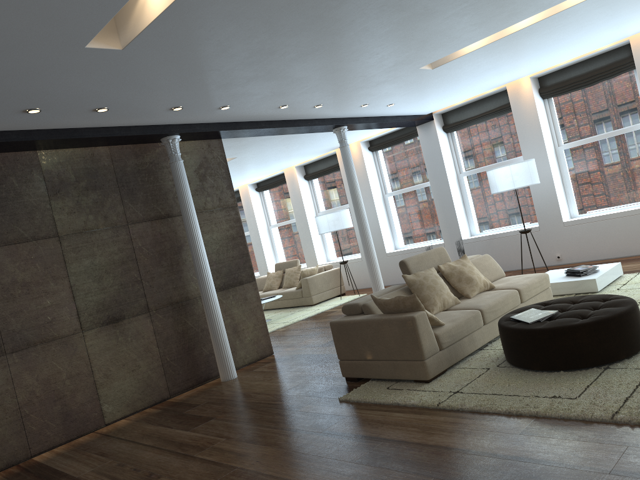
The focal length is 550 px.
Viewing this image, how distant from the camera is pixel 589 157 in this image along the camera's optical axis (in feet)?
28.2

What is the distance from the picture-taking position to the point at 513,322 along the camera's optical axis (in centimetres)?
447

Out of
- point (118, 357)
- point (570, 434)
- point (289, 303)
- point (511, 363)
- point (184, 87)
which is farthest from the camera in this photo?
point (289, 303)

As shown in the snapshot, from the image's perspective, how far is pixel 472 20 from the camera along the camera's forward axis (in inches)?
202

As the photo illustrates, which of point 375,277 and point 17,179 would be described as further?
point 375,277

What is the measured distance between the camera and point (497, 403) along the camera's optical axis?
147 inches

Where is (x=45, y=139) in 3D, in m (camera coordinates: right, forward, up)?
(-2.62, 5.29, 0.96)

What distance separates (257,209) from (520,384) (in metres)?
10.8

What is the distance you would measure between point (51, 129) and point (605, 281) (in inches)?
244

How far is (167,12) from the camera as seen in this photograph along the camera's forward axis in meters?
3.48

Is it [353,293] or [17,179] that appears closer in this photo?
[17,179]

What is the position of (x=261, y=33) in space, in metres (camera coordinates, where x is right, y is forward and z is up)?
(-0.44, 4.20, 1.57)

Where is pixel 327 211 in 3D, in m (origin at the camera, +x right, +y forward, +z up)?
(0.16, 12.72, 0.65)

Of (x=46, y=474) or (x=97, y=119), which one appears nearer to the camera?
(x=46, y=474)

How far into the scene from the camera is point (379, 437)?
12.1ft

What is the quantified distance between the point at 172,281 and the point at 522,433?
4356mm

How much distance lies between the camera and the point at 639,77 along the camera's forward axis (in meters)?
7.62

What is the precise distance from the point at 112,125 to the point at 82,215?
1007 millimetres

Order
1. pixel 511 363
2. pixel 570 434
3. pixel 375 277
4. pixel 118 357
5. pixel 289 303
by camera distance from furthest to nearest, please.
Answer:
pixel 289 303, pixel 375 277, pixel 118 357, pixel 511 363, pixel 570 434

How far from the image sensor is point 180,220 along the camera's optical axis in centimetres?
664

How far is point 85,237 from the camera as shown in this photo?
19.1 ft

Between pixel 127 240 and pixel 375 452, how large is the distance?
12.7 feet

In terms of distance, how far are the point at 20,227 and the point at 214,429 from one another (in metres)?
2.76
